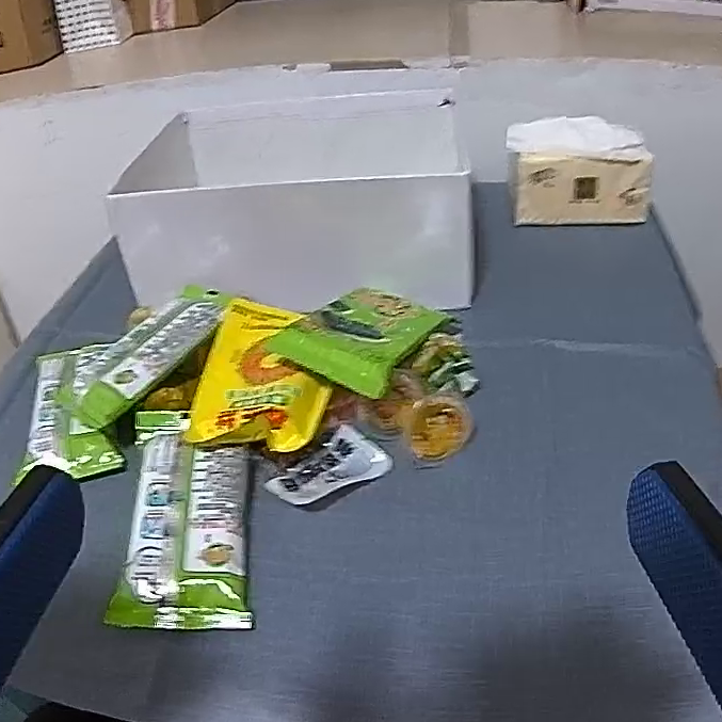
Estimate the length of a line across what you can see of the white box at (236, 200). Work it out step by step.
Actual size ≈ 28.2 cm
Endpoints: (107, 202), (470, 199)
Apparent size = √((470 - 107)² + (202 - 199)²) = 363 px
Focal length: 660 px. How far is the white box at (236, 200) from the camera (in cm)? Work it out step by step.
Distance = focal length × actual size / apparent size = 660 × 28.2 / 363 = 51.3 cm
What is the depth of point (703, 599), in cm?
7.9
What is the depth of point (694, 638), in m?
0.08
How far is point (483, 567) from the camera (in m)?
0.33
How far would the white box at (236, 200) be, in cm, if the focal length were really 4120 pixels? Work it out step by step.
Distance = focal length × actual size / apparent size = 4120 × 28.2 / 363 = 320.1 cm
